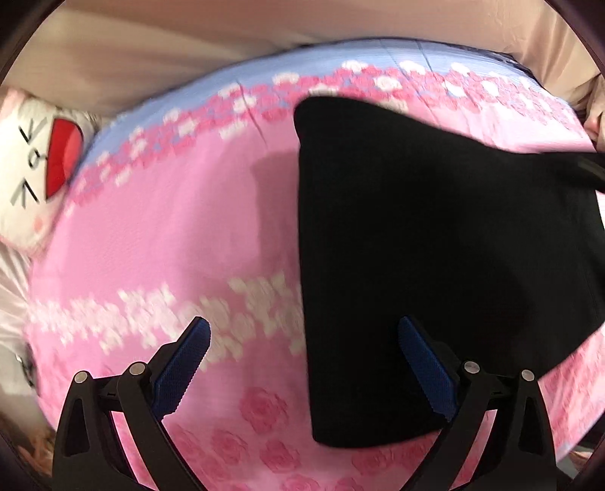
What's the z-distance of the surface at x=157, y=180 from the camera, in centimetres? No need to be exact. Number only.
24
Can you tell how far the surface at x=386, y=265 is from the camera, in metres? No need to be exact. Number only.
0.14
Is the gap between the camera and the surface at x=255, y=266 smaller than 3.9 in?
no
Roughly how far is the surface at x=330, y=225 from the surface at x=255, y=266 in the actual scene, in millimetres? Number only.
67
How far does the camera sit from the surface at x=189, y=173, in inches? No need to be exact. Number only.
9
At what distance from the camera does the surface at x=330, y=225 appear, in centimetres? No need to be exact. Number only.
15
